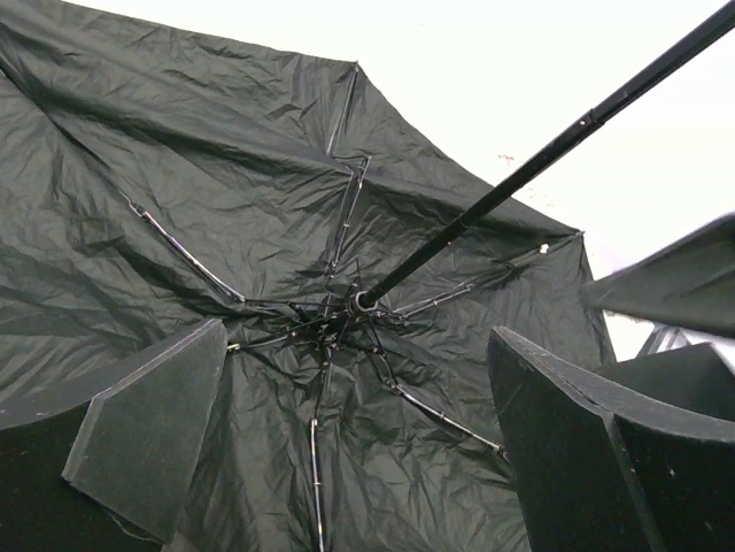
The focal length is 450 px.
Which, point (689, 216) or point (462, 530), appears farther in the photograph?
point (689, 216)

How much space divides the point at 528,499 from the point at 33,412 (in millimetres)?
105

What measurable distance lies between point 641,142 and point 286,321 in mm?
651

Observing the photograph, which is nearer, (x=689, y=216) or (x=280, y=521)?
(x=280, y=521)

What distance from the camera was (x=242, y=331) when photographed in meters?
0.426

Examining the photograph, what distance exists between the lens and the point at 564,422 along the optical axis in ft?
0.294

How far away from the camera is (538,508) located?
0.336 ft

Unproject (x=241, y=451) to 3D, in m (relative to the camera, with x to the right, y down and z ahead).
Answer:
(-0.108, 0.143, 0.377)

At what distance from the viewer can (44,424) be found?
0.066 m

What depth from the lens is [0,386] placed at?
32.1 centimetres

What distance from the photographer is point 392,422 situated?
1.496 feet

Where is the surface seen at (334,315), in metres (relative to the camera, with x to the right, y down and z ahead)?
(-0.038, 0.036, 0.481)

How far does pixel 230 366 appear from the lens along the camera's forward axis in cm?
40.5

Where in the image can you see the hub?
(362, 301)

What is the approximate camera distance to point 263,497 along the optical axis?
14.48 inches

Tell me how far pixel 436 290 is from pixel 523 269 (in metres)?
0.184

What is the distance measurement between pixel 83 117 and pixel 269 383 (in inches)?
11.98

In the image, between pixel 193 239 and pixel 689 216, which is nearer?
pixel 193 239
